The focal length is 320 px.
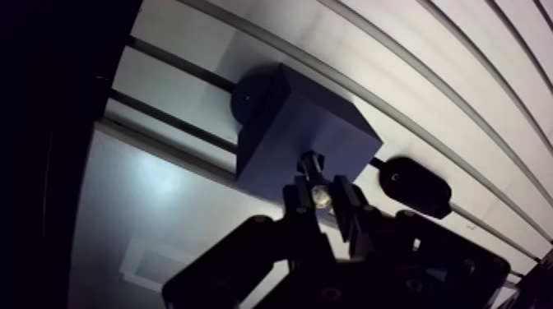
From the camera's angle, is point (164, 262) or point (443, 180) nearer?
point (443, 180)

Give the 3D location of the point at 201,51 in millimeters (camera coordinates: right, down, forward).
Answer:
(-49, -83, 234)

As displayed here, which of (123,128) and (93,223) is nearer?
(123,128)

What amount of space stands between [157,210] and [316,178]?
7.23 inches

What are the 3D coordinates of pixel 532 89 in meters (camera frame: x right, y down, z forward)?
(0.305, -0.078, 0.256)

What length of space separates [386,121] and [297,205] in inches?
6.63

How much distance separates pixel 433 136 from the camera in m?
0.290

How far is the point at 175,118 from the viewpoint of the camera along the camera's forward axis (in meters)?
0.270

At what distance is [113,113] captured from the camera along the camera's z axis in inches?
10.09

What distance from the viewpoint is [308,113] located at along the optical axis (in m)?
0.190

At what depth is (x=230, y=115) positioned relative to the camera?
0.866 feet

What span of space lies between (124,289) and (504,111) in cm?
51.6

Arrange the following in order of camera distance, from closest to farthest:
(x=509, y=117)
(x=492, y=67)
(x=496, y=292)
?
(x=496, y=292) → (x=492, y=67) → (x=509, y=117)

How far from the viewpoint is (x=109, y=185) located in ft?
0.915

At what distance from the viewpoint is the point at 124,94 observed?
0.252m

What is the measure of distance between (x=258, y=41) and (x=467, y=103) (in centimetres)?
21.9

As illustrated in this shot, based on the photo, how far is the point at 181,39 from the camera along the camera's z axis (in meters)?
0.228
